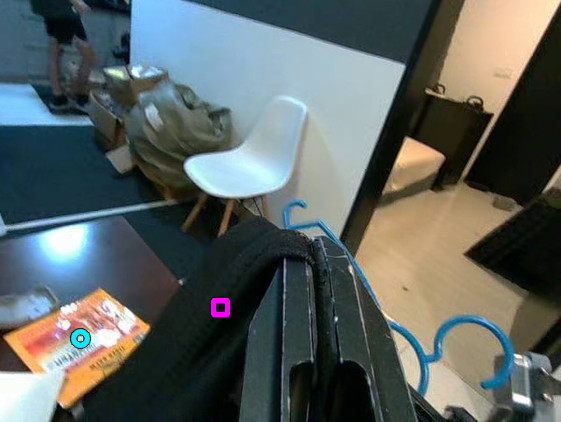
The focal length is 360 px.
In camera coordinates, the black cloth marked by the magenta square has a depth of 9.5 centimeters.
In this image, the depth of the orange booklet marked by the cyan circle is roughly 41.9 centimeters.
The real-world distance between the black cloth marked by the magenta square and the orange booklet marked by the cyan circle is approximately 41.2 centimeters.
